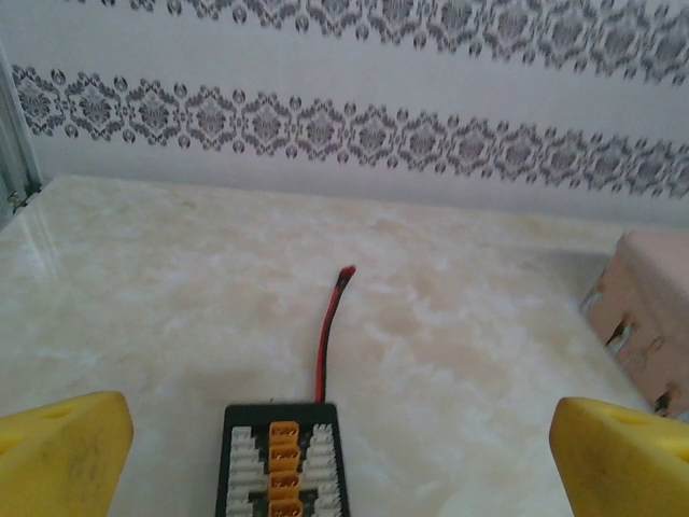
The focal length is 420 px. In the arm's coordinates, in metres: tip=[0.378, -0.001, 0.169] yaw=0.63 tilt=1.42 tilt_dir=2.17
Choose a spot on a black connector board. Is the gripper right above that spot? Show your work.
Black connector board: at (282, 464)
Going straight down, the gripper lands: below the picture
Error right in the picture ≈ -0.014 m
Error up in the picture ≈ 0.062 m
Picture right, in the arm's axes = (cos(yaw), sin(yaw)) = (cos(0.63), sin(0.63)) = (0.808, 0.589)
Picture up, in the arm's axes = (-sin(yaw), cos(yaw)) = (-0.589, 0.808)
Move = error right × picture right + error up × picture up = -0.014 × (0.808, 0.589) + 0.062 × (-0.589, 0.808) = (-0.048, 0.042) m
New position = tip + move = (0.378, -0.001) + (-0.048, 0.042) = (0.330, 0.041) m
Distance to move = √((-0.048)² + 0.042²) = 0.064 m
Lined up (within 0.02 m)? 0.064 ≥ 0.02, so no
